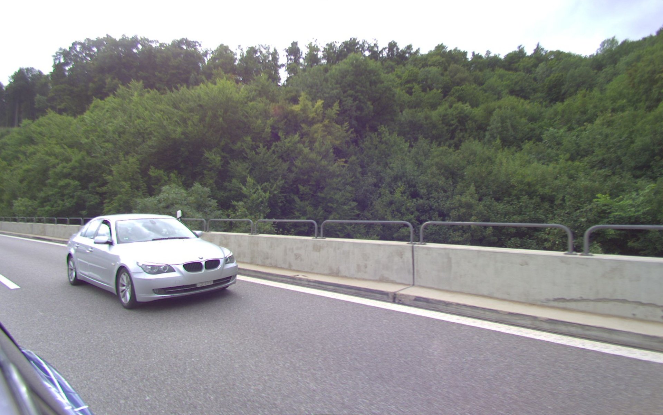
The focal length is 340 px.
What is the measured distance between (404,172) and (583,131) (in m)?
29.5

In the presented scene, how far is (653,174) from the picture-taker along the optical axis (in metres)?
30.3

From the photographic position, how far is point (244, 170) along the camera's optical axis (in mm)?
27058

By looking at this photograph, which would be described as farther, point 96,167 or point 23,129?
point 23,129

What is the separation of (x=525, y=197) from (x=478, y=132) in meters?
29.7

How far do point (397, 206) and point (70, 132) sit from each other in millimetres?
37448

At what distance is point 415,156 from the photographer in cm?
3991

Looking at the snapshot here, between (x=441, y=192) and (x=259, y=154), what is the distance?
17777 millimetres

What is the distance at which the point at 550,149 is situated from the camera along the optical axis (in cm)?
3895

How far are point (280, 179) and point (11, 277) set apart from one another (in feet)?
59.6

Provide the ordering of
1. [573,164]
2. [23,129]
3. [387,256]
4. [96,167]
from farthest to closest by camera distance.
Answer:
[23,129], [573,164], [96,167], [387,256]

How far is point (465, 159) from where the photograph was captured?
37.1 metres

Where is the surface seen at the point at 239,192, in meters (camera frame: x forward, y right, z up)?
(25.68, -6.46, 1.04)

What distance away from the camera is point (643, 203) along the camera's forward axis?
23374mm

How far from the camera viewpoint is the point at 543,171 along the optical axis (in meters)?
29.2

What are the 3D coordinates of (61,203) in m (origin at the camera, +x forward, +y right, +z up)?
(29.80, -22.86, 0.26)

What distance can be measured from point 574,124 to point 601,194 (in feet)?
86.9

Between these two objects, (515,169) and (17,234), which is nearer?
(17,234)

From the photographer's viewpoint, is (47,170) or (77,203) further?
(47,170)

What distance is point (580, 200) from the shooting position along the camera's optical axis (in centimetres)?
2706

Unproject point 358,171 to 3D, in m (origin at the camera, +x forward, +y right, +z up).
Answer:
(38.42, 3.61, 3.80)

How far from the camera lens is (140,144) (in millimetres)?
30455

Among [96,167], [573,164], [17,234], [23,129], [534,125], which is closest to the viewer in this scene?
[17,234]
